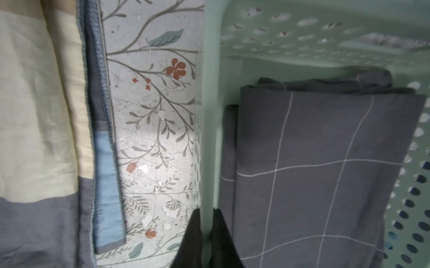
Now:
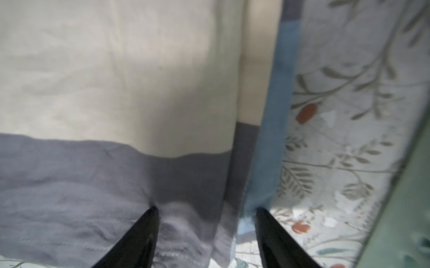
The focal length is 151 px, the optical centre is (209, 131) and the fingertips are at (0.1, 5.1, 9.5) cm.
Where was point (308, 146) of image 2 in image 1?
[138, 183]
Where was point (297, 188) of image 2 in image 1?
[140, 208]
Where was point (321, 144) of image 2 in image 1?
[145, 182]
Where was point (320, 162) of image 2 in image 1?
[147, 191]
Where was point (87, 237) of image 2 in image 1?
out of view
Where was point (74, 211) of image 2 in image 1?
out of view
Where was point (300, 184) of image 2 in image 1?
[141, 205]
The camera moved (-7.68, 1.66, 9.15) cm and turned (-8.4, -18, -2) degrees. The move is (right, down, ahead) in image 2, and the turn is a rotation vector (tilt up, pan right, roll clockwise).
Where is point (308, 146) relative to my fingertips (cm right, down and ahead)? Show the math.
Same point in image 1: (138, 183)
Lens distortion: small
Corrected for the turn = (138, 183) rotated by (8.4, 18, 2) degrees = (190, 154)
Shift in x = 190 - 308 = -118 px
Pixels from centre = 190 - 209 = -19 px
Depth = (focal length × move right - pixels from centre × move ahead) / shift = (151 × (-7.68) - (-19) × 9.15) / (-118) = (-1159.68 - (-173.85)) / (-118) = -985.83 / (-118) = 8.4 cm
Right of the camera = (x - centre x) × depth / focal length = (308 - 209) × 8.4 / 151 = 5.5 cm
Down from the camera = (y - centre y) × depth / focal length = (146 - 131) × 8.4 / 151 = 0.8 cm
Offset = (right, down, depth) - fingertips = (5.5, 0.8, 8.4) - (0.1, 5.1, 9.5) = (5.4, -4.3, -1.1) cm
Would the fingertips close on that exact spot? no
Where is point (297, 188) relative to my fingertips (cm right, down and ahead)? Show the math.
Same point in image 1: (140, 208)
Lens distortion: small
Corrected for the turn = (140, 208) rotated by (8.4, 18, 2) degrees = (192, 175)
Shift in x = 192 - 297 = -105 px
Pixels from centre = 192 - 209 = -17 px
Depth = (focal length × move right - pixels from centre × move ahead) / shift = (151 × (-7.68) - (-17) × 9.15) / (-105) = (-1159.68 - (-155.55)) / (-105) = -1004.13 / (-105) = 9.6 cm
Right of the camera ≈ 5.6 cm
Down from the camera ≈ 3.4 cm
Offset = (right, down, depth) - fingertips = (5.6, 3.4, 9.6) - (0.1, 5.1, 9.5) = (5.5, -1.7, 0.1) cm
Would the fingertips close on that exact spot? no
